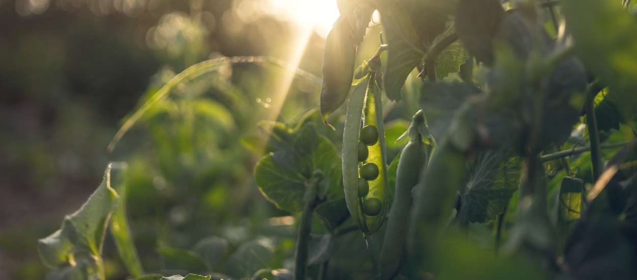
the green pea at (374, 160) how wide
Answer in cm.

Approximately 2.0 centimetres

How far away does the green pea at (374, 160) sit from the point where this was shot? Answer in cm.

Approximately 35.9 centimetres

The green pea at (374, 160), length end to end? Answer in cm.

Approximately 7.8 centimetres

